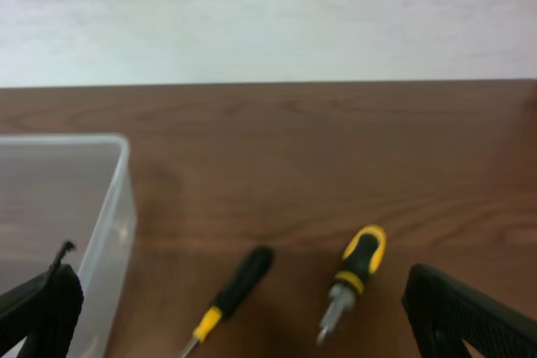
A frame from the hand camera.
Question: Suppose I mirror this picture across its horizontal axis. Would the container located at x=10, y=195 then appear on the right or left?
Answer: Left

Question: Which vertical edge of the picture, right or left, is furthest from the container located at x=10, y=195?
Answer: Right

